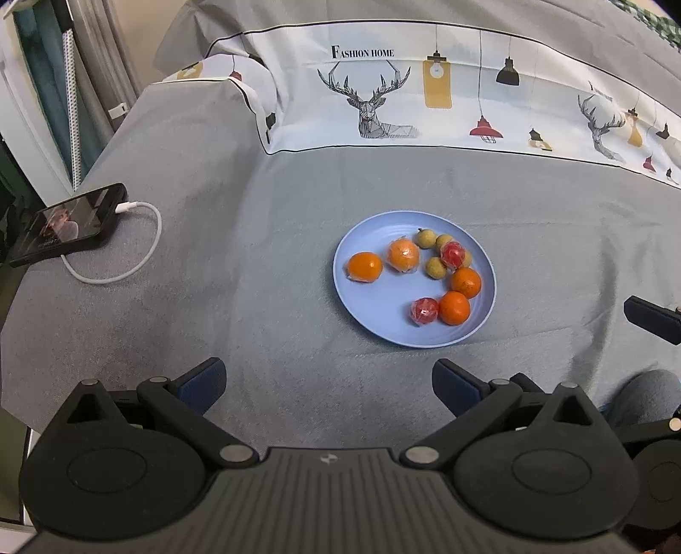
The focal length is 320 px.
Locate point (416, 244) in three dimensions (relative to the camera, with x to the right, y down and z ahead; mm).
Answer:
(112, -53, 405)

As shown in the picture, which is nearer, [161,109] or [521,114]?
[161,109]

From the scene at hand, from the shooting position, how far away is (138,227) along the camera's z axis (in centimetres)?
24.5

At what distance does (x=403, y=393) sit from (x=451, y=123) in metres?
0.56

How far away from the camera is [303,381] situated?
0.32 m

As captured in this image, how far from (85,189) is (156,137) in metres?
0.11

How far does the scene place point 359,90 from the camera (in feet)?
1.87

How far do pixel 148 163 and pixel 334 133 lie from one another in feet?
1.29

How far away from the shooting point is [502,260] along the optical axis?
39.5 centimetres

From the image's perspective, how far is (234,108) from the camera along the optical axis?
1.396 ft

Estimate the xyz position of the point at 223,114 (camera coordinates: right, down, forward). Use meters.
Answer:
(-0.159, -0.250, 0.399)

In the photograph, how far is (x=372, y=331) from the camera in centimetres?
32.5

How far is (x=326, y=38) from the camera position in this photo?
19.61 inches

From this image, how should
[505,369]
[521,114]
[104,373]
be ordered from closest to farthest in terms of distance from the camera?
[104,373], [505,369], [521,114]

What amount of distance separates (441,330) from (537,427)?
285 mm

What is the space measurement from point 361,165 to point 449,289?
0.28 m

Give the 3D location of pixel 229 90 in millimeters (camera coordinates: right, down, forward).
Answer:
(-162, -309, 419)

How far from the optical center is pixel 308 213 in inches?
18.04

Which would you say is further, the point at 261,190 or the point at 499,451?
the point at 261,190

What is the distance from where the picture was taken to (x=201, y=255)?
0.32m

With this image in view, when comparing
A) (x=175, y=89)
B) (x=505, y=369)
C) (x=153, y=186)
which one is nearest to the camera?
(x=153, y=186)

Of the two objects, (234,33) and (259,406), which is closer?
(259,406)

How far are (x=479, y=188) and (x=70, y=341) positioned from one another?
58.1 centimetres
